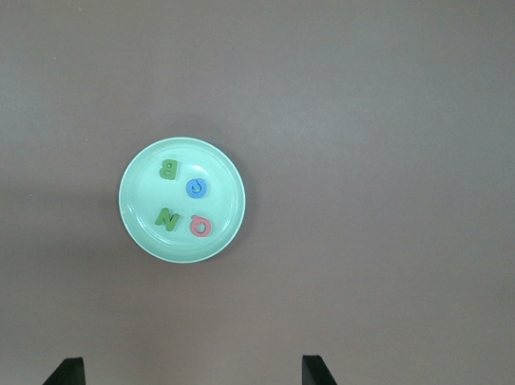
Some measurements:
Going by the hand-eye camera, the hand must shift toward the mint green plate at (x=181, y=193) up.
Measured against the claw, the mint green plate lies left.
For the fingertips to be even with the mint green plate, the arm must advance 44.1 cm.
